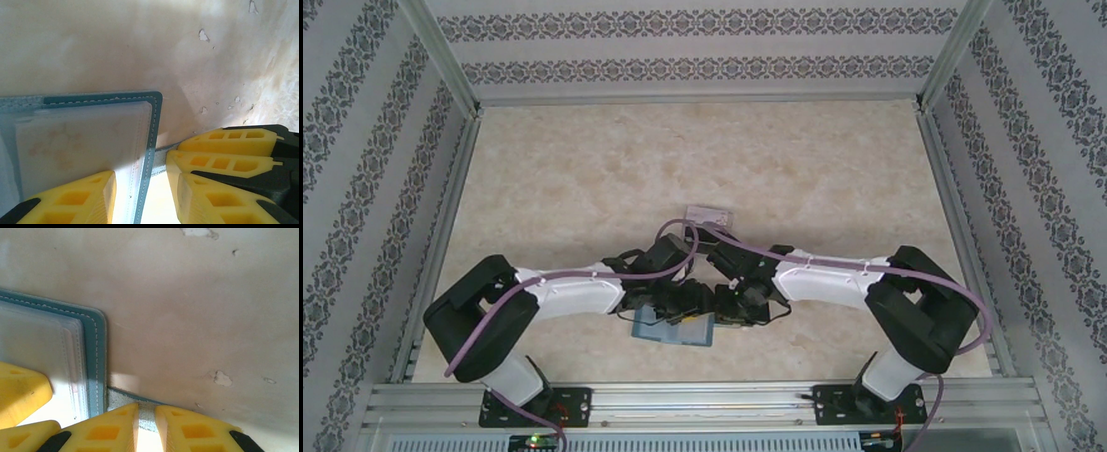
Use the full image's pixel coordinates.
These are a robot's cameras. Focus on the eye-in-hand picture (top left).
From the pale card located at (70, 145), how far is pixel (214, 27) in m?
Approximately 0.104 metres
From pixel (191, 112), how far is pixel (284, 123) in m?
Approximately 0.261 metres
From pixel (241, 110), how far is pixel (146, 60) in m?
Approximately 0.131 metres
From pixel (128, 170), how far is pixel (204, 153) in m?
Approximately 0.046 metres
Depth-wise, pixel (204, 153) or the pale card located at (70, 145): which comes first?
The pale card located at (70, 145)
Is the distance from the camera to pixel (284, 123) smaller than the distance from the camera to pixel (241, 110)?
No
